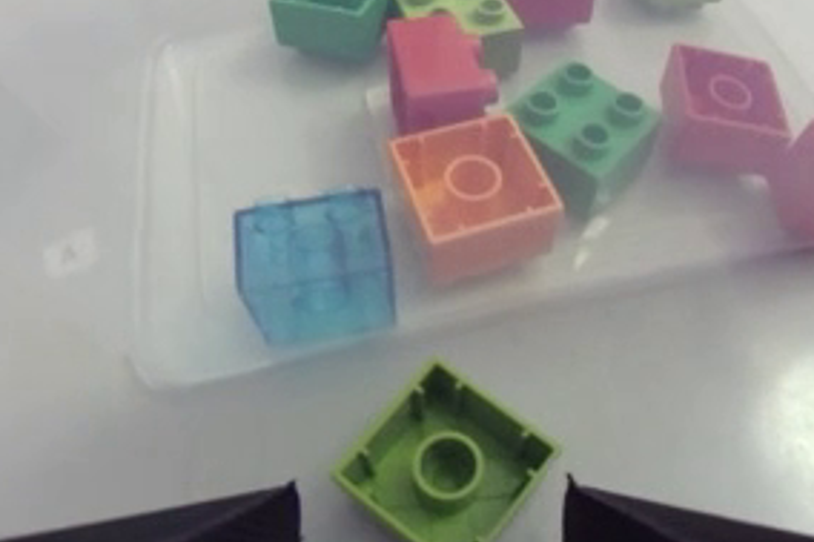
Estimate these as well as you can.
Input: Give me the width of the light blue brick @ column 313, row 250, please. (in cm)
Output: I'd say 3.1 cm.
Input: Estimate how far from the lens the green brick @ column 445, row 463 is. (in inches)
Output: About 4.9 in.
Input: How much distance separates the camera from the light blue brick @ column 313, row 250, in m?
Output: Around 0.130 m.
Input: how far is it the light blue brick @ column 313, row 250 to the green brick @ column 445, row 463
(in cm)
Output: ~5.0 cm
